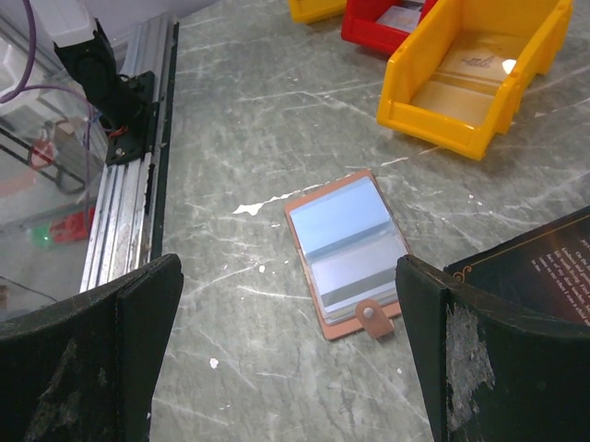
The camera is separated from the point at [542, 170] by 34 centimetres.
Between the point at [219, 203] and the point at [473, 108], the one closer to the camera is the point at [473, 108].
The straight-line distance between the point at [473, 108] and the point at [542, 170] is 10 centimetres.
